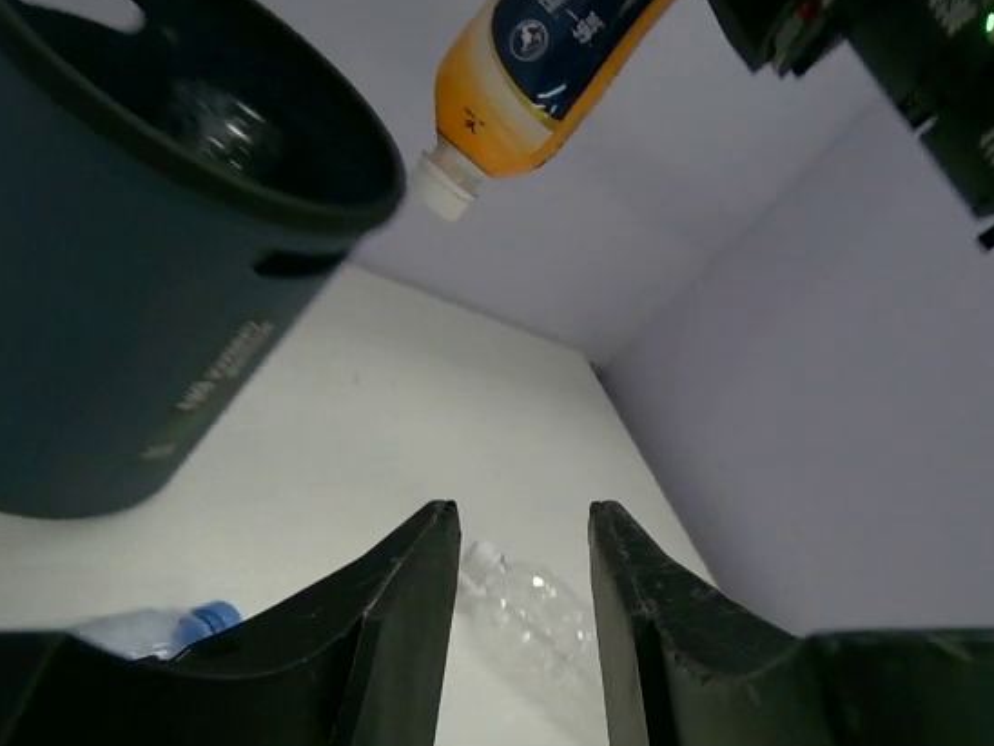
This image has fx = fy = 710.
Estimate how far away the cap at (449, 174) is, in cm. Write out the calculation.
Real size ≈ 2.9 cm
Edges: (427, 203), (465, 156)
Apparent size = sqrt((465 - 427)^2 + (203 - 156)^2) = 60 px
Distance from the camera = focal length * real size / apparent size = 710 * 2.9 / 60 = 34.3 cm
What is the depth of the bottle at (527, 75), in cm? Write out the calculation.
Real size ≈ 6.4 cm
Edges: (466, 26), (581, 118)
Apparent size = sqrt((581 - 466)^2 + (118 - 26)^2) = 147 px
Distance from the camera = focal length * real size / apparent size = 710 * 6.4 / 147 = 30.9 cm
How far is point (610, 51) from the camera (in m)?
0.310
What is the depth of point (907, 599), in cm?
77.9
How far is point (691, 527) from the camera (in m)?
0.978
